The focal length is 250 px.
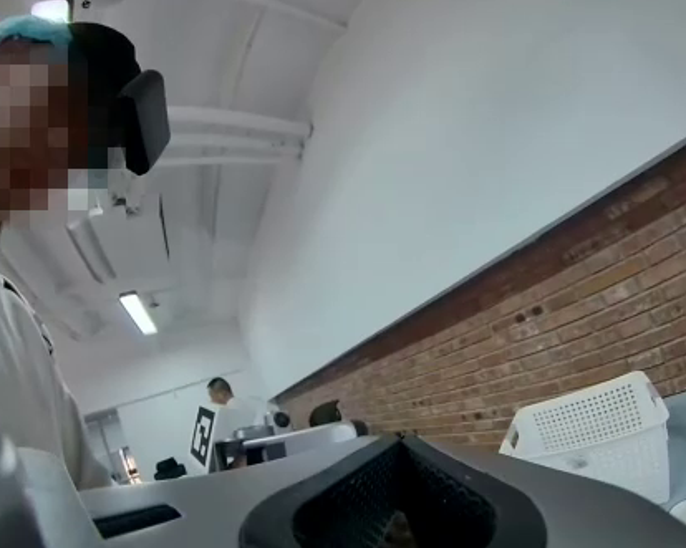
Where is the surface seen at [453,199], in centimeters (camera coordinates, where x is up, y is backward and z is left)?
(27.3, -81.5, -37.4)

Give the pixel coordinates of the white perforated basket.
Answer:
(599, 441)

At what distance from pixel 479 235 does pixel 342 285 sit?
2.858ft

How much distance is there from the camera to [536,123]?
0.546 metres

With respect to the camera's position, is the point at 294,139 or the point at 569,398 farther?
the point at 294,139

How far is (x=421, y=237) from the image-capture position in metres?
0.950

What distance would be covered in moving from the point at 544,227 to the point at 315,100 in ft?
5.223

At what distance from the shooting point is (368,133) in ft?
3.777

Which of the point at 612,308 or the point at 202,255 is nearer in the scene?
the point at 612,308

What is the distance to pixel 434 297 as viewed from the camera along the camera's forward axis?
0.938 meters

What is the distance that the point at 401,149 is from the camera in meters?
0.989

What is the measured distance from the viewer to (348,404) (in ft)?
6.191

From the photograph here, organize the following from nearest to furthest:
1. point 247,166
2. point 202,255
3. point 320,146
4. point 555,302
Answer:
1. point 555,302
2. point 320,146
3. point 247,166
4. point 202,255

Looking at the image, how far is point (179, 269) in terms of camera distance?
2842mm

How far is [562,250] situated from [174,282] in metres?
3.668

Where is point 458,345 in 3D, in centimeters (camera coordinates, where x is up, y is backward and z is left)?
(-30.7, -97.9, -49.7)

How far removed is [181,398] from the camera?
325.4 cm

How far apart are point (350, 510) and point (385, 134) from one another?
1233 millimetres
